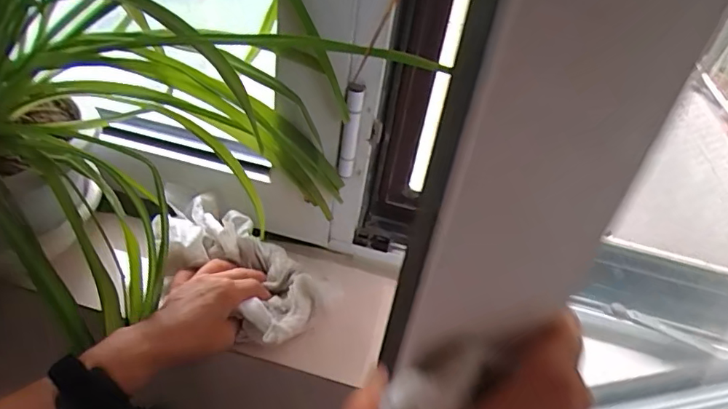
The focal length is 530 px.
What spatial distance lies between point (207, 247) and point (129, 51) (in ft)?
0.646

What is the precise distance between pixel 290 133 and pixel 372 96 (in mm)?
84

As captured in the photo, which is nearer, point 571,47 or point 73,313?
point 571,47

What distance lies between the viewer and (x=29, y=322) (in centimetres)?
50.4

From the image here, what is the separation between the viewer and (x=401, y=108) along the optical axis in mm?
530

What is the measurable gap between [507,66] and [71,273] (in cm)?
51.4

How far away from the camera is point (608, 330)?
0.560m

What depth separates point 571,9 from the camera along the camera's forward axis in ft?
0.414

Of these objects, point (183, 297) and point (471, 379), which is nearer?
point (471, 379)

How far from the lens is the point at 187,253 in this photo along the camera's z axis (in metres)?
0.516

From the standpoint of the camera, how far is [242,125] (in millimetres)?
484

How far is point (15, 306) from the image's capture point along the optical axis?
1.627ft

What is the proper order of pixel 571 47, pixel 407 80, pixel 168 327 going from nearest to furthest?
pixel 571 47
pixel 168 327
pixel 407 80

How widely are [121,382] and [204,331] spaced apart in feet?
0.224

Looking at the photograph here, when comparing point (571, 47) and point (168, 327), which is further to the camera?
point (168, 327)

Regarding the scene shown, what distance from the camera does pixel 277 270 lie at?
53.8cm

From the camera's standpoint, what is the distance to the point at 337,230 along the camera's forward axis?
58.2 cm

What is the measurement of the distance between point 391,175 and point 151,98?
0.264 m

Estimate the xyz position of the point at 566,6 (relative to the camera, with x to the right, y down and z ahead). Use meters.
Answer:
(0.048, -0.047, 0.125)

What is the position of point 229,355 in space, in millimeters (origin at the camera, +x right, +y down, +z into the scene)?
(-122, 137, 481)

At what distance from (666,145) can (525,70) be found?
8.039 feet

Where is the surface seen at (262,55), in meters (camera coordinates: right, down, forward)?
(-0.090, -0.132, 0.469)

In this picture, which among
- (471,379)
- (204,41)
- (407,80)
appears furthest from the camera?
(407,80)
